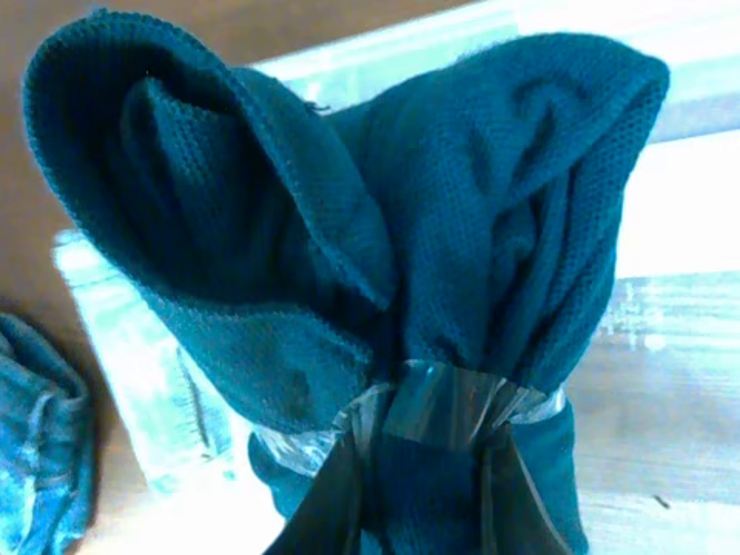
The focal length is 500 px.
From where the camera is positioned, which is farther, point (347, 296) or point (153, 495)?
point (153, 495)

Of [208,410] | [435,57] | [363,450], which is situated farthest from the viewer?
[208,410]

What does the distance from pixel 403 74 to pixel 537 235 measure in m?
0.280

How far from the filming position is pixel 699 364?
0.276m

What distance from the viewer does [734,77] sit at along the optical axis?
10.09 inches

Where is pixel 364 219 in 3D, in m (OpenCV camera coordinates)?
(-0.001, -0.010, 0.089)

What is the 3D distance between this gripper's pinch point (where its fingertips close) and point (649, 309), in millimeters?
248

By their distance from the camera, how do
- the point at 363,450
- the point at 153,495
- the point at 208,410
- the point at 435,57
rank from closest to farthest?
the point at 363,450 < the point at 435,57 < the point at 208,410 < the point at 153,495

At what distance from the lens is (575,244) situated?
91mm

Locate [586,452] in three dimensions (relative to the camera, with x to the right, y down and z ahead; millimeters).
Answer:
(136, 110, 306)

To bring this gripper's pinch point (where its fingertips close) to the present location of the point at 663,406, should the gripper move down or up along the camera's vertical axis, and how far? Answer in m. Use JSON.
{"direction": "down", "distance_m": 0.041}

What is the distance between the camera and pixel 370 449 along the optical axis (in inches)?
3.15

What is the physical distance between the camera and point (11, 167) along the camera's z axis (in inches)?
21.04

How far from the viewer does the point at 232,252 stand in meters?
0.099

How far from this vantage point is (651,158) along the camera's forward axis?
0.905ft

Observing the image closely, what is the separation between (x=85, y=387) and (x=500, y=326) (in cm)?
51.4

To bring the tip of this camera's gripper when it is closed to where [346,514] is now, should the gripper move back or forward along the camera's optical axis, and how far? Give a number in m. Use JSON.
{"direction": "back", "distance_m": 0.031}

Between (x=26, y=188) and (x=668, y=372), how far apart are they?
59.9cm

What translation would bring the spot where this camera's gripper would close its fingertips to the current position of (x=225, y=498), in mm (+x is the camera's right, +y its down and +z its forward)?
(-130, 160, 348)

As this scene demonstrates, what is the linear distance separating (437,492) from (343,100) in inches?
12.93

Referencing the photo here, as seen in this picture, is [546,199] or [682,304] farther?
[682,304]

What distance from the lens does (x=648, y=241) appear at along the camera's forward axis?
0.922ft

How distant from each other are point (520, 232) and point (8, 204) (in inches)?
24.24

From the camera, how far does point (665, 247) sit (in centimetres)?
27.8

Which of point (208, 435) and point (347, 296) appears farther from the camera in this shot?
point (208, 435)

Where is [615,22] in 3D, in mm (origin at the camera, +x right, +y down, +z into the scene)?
(142, -147, 280)

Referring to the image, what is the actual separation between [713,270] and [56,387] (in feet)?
1.777
